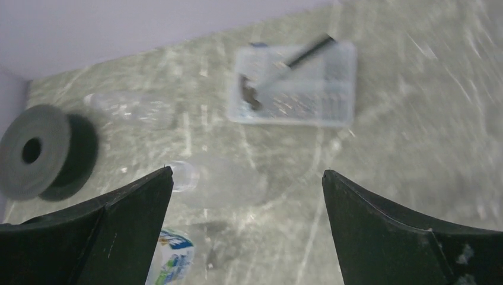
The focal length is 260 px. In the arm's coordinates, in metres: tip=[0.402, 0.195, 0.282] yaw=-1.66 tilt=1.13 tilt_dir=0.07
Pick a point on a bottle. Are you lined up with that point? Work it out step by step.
Bottle: pixel (143, 109)
Going straight down, the gripper lands at: (310, 192)
Gap right in the image ≈ -0.318 m
Gap up in the image ≈ 0.167 m
Image right, in the arm's axes = (cos(yaw), sin(yaw)) = (cos(-1.66), sin(-1.66)) = (-0.089, -0.996)
Image up, in the arm's axes = (-sin(yaw), cos(yaw)) = (0.996, -0.089)
Move = gap right × image right + gap up × image up = -0.318 × (-0.089, -0.996) + 0.167 × (0.996, -0.089) = (0.195, 0.302) m
New position = tip + move = (0.402, 0.195) + (0.195, 0.302) = (0.597, 0.497) m
Distance to move = √(0.195² + 0.302²) = 0.359 m
Lined up (within 0.02 m)? 0.359 ≥ 0.02, so no
